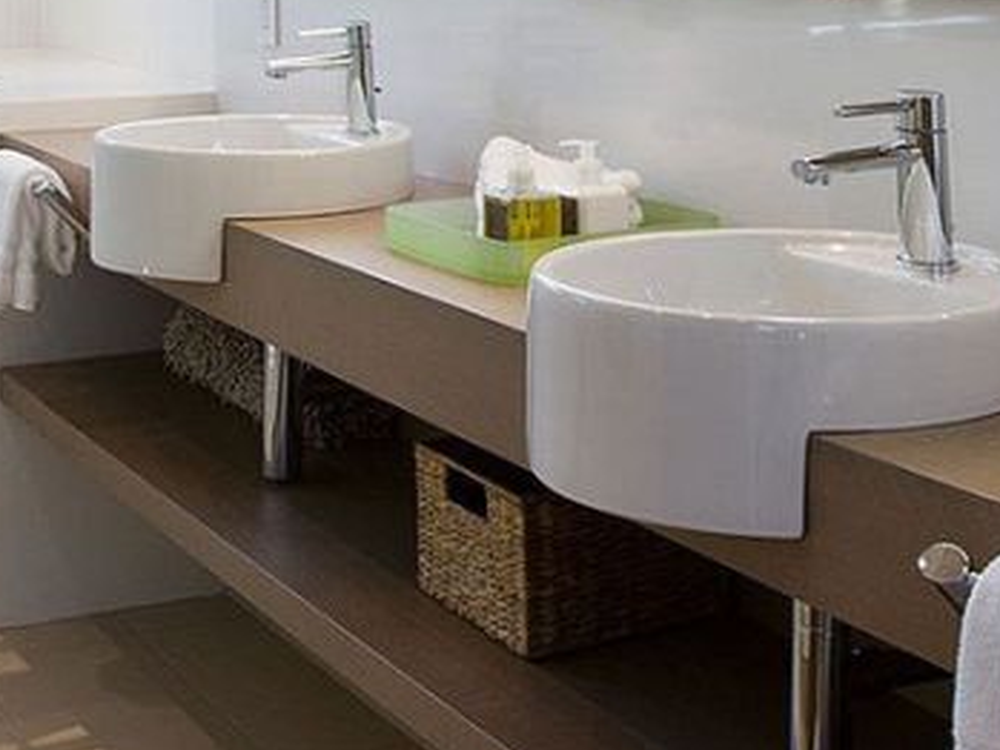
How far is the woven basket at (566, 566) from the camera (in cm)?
222.1
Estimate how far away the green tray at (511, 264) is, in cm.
223.2
